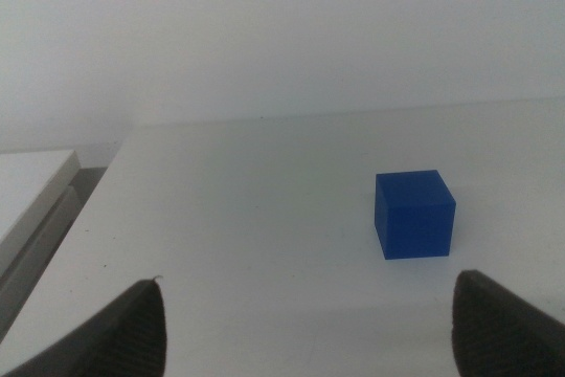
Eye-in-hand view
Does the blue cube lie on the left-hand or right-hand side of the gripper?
right
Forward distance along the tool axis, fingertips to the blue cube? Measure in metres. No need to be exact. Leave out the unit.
0.22
